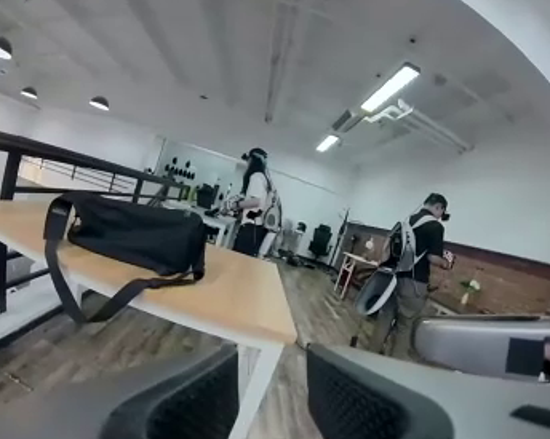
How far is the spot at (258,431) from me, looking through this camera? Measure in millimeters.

Somewhere near 941 mm.

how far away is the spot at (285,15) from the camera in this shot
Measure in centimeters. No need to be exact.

About 246 cm.

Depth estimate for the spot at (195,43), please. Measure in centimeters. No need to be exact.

I'd estimate 390 cm.

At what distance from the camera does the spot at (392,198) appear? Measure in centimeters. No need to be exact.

Close to 443 cm.

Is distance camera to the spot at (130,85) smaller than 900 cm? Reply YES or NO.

YES

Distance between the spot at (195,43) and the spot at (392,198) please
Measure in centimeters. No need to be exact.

My estimate is 480 cm.

